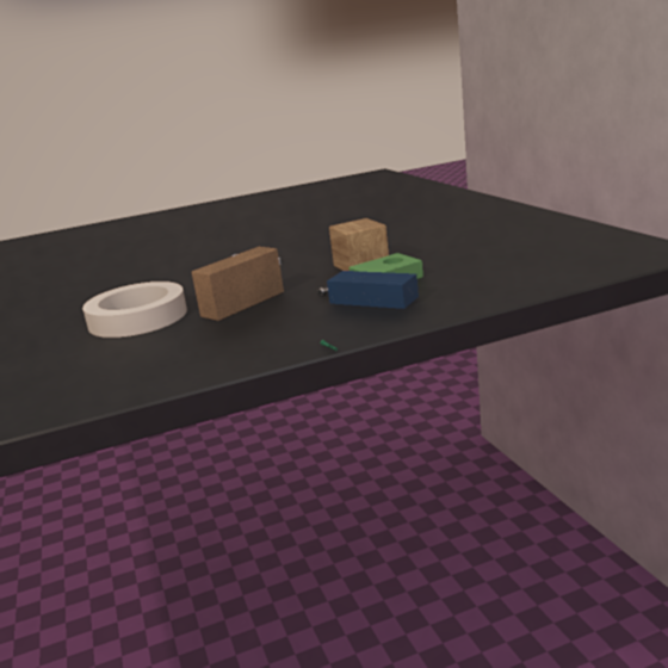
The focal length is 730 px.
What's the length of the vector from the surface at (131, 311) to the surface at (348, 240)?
255 mm
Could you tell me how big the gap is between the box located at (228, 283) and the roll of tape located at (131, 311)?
23 mm
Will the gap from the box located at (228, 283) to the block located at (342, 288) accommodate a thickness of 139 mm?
no
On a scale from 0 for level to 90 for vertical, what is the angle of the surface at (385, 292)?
90°
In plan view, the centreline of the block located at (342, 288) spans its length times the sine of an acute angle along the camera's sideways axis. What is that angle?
58°
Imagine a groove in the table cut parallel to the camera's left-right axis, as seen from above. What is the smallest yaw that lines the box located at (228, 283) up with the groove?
48°
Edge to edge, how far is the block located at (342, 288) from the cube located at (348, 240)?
59 mm
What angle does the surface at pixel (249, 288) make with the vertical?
0°
